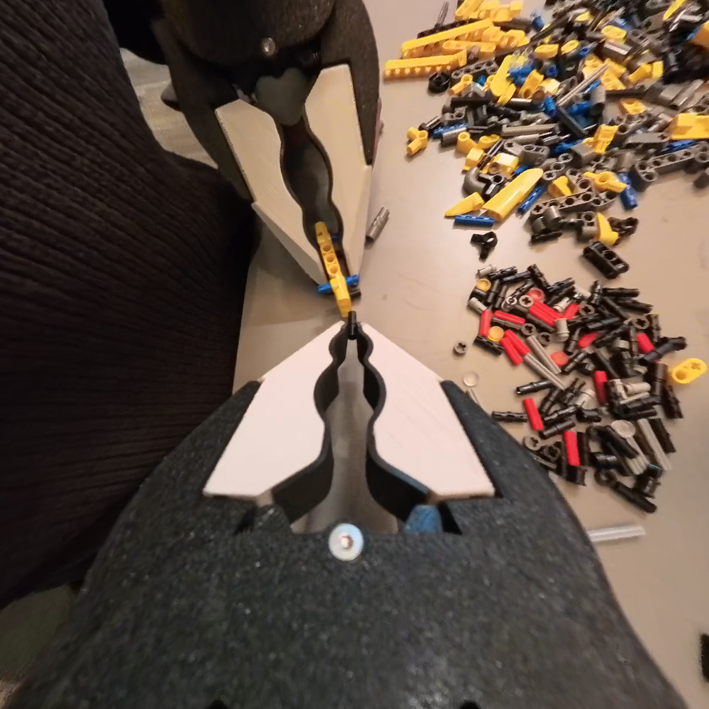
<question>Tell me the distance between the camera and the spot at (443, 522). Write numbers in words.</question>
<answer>Sixty-one millimetres.</answer>
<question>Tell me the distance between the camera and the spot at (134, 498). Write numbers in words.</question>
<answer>Sixty-three millimetres.</answer>
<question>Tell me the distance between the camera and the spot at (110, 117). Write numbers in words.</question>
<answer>One hundred twenty millimetres.</answer>
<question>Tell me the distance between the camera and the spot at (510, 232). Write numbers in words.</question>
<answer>One hundred eighty-six millimetres.</answer>
